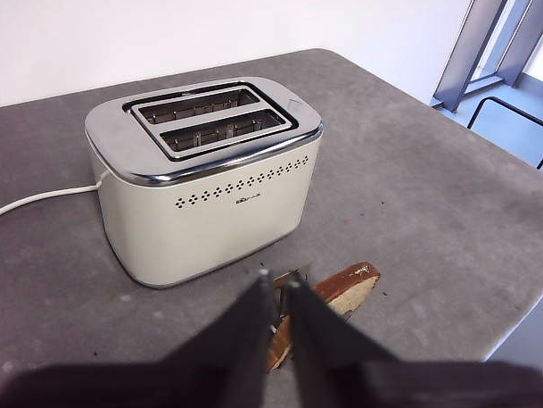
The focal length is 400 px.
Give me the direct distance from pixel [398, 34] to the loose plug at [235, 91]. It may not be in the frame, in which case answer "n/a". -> n/a
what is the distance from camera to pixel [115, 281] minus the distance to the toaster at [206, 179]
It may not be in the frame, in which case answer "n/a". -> About 9.8 cm.
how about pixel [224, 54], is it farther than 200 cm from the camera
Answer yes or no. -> No.
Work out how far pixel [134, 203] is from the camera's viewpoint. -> About 38.1 cm.
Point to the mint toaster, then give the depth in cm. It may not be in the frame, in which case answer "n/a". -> n/a
